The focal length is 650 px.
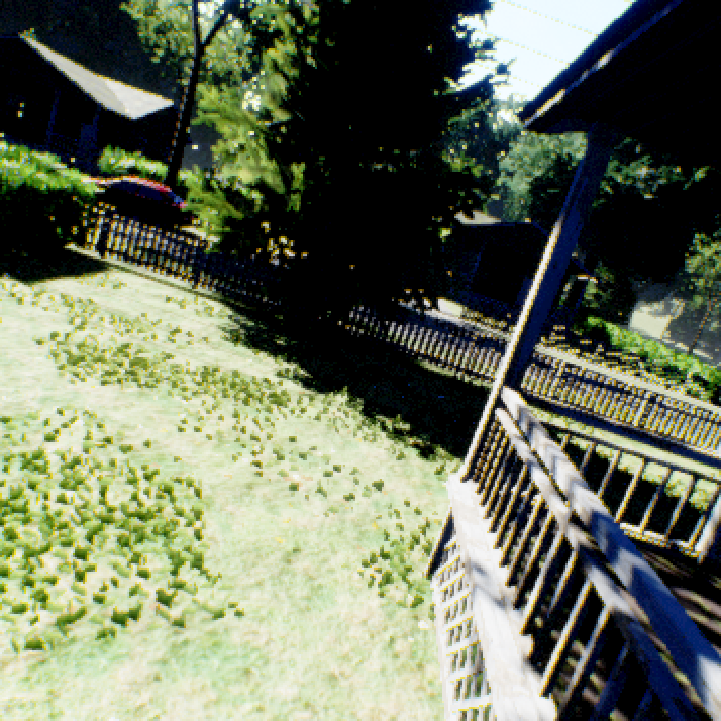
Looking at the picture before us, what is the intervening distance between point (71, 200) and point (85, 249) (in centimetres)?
163

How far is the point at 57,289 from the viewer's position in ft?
41.2

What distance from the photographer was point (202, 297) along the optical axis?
16.5m

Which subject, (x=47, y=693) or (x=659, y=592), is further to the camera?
(x=47, y=693)

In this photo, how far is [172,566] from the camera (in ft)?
16.8

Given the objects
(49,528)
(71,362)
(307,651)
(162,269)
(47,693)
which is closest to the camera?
(47,693)

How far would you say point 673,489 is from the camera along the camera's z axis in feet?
42.8

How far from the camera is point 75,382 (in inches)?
324

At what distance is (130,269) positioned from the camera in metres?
17.0

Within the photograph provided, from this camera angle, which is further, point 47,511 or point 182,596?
point 47,511

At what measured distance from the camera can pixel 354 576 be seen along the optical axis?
5.93 metres

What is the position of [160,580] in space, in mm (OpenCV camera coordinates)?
(-1531, 1700, 5003)

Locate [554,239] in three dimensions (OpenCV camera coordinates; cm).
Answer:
(172, -106, 567)

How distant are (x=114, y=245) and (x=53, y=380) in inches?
394

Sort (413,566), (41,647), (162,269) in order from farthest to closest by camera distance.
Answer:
(162,269), (413,566), (41,647)

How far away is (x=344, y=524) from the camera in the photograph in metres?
6.89

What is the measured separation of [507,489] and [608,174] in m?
55.2

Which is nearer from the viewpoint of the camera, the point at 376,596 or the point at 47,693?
the point at 47,693

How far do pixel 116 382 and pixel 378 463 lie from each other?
12.2 ft

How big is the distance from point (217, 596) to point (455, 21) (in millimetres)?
14652

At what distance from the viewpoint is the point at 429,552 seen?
6.79m

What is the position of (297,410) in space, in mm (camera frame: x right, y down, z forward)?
(-963, 800, 10126)

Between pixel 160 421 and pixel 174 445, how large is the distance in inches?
26.7
